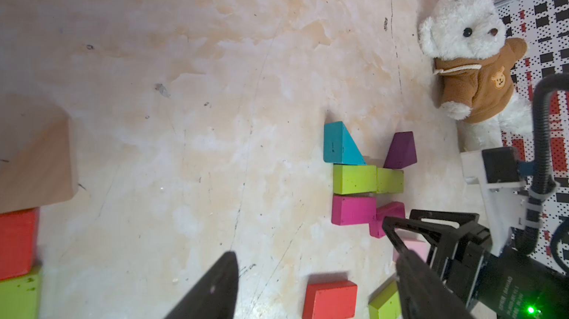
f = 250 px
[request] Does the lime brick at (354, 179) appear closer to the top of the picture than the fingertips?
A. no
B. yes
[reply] B
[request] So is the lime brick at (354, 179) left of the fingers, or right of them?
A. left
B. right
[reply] B
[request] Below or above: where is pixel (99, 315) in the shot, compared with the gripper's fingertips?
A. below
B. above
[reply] A
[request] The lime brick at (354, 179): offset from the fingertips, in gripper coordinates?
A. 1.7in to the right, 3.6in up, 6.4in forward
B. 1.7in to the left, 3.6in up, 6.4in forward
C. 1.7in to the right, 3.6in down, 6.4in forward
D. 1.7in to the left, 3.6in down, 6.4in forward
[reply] C
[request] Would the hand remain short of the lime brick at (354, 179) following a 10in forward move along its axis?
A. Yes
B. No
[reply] B
